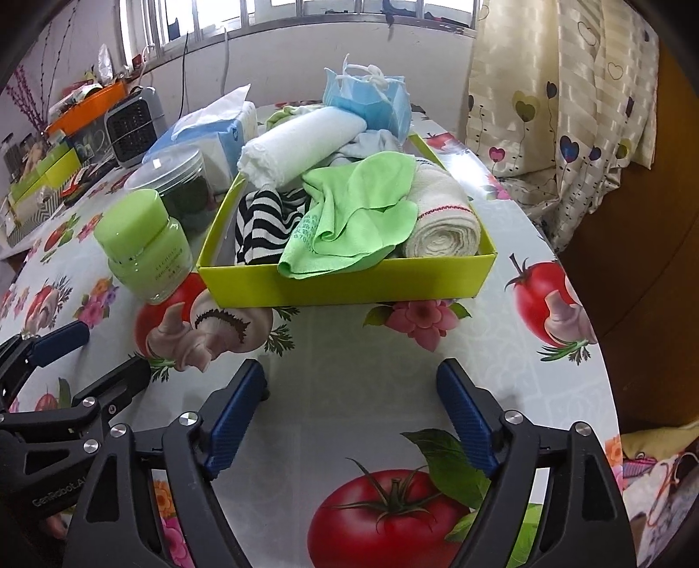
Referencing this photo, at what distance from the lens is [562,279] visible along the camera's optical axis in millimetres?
141

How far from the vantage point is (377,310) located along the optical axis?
14.1 cm

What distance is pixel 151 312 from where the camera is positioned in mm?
141

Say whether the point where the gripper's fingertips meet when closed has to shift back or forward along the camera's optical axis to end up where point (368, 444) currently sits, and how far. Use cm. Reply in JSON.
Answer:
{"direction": "back", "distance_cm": 2.9}

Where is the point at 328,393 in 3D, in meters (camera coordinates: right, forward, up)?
(-0.009, 0.114, -0.045)

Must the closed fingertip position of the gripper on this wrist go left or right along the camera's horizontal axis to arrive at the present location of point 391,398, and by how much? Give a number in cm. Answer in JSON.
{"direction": "right", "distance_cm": 1.8}

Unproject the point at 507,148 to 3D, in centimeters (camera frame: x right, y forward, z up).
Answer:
(38.7, 49.8, 35.1)

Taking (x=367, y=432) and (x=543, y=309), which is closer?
(x=367, y=432)

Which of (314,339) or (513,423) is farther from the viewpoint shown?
(314,339)

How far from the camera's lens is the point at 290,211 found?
0.15 metres

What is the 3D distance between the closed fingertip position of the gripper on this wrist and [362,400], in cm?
2.1

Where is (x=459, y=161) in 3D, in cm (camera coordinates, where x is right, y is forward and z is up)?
(12.3, 25.1, 14.5)

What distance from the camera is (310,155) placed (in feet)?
0.48

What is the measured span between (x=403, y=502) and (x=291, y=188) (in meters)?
0.18

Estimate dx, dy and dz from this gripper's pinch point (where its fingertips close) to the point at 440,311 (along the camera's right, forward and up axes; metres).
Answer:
(0.049, 0.010, 0.027)

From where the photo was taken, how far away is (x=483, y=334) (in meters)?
0.13

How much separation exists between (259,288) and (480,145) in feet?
2.07

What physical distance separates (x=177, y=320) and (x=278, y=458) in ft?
0.33

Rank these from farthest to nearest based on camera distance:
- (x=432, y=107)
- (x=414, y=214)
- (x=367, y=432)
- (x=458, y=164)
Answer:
(x=432, y=107) → (x=458, y=164) → (x=414, y=214) → (x=367, y=432)

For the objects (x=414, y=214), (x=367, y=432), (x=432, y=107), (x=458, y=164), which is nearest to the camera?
(x=367, y=432)

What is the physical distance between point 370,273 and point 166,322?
0.12 metres

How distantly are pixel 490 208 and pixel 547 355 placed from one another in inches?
5.24

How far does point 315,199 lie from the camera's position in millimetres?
144

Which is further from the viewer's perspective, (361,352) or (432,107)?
(432,107)

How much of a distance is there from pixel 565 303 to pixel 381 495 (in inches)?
6.14

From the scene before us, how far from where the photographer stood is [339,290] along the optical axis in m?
0.13

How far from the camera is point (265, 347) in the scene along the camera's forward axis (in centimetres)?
12.8
